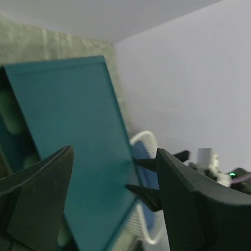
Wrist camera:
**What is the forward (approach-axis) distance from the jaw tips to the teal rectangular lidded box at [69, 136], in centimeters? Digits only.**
11.2

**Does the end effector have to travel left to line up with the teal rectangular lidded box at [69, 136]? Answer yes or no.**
Yes.

